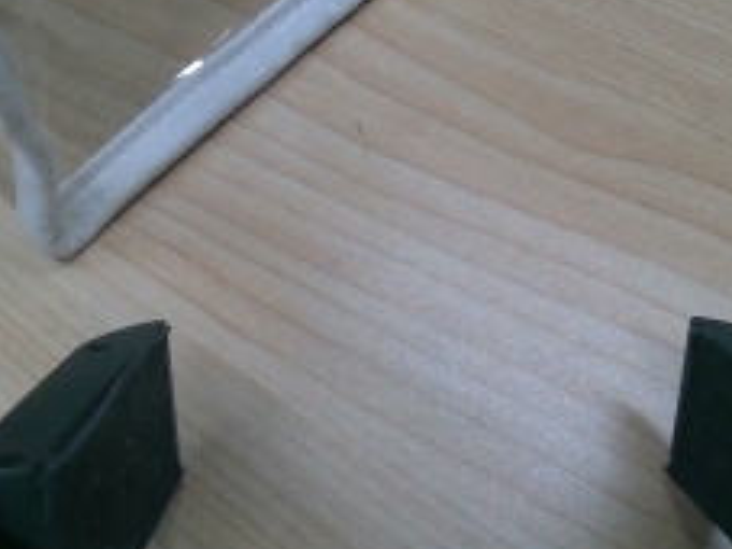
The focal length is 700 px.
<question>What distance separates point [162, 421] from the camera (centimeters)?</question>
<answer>8.7 centimeters</answer>
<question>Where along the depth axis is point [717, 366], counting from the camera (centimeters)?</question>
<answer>8.2 centimeters</answer>
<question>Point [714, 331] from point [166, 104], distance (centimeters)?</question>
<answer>10.9 centimeters</answer>
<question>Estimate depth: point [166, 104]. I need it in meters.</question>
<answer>0.142 meters</answer>
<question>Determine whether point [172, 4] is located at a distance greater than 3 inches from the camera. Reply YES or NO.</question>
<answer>YES</answer>
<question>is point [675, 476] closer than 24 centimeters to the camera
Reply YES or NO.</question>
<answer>YES</answer>
